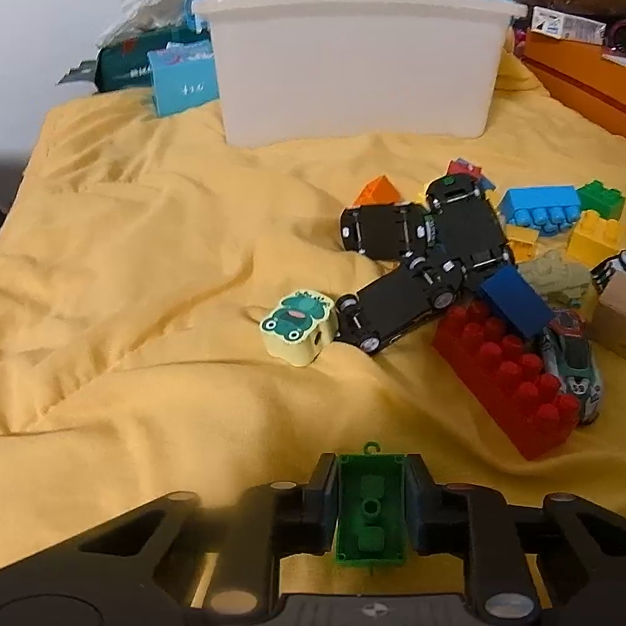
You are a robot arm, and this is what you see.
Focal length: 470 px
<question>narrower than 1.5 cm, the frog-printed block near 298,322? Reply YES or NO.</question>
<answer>NO.</answer>
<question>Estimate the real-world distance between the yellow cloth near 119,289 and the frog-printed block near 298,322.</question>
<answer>Roughly 11.6 cm in a straight line.</answer>
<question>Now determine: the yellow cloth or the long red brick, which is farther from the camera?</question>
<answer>That would be the yellow cloth.</answer>
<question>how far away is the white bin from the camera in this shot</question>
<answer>The white bin sits about 31.8 cm away.</answer>
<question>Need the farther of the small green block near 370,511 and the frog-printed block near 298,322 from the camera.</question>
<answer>The farther one is the frog-printed block.</answer>
